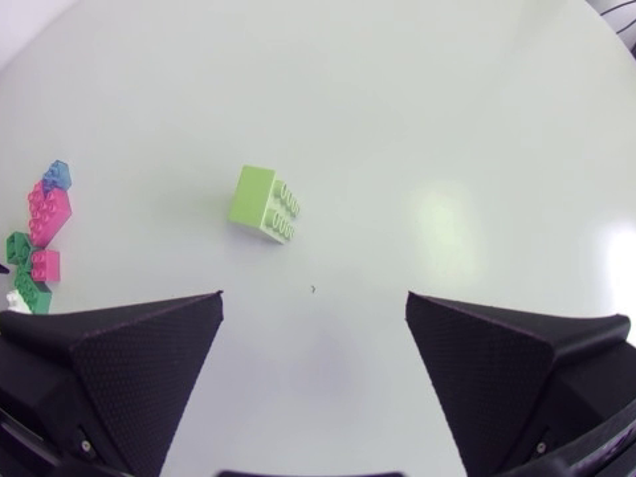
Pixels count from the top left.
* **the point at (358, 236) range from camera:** 20.3 cm.
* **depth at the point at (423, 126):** 21.0 cm.
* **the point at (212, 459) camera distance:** 18.9 cm.
